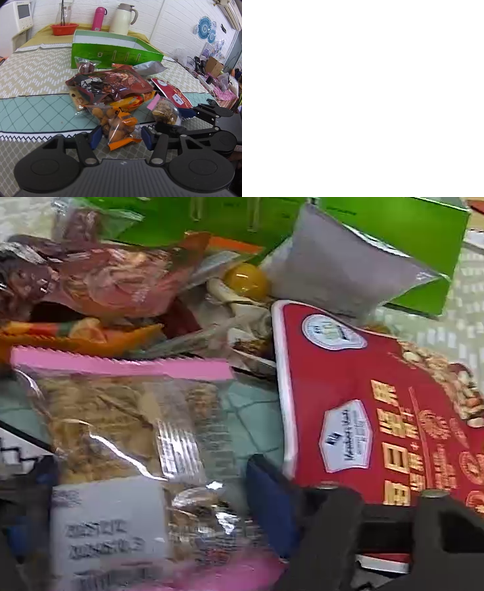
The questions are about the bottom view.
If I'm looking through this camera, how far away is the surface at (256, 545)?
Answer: Depth: 131 millimeters.
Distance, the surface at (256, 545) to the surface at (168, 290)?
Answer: Just about 113 millimeters.
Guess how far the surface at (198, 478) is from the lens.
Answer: 134 millimeters.
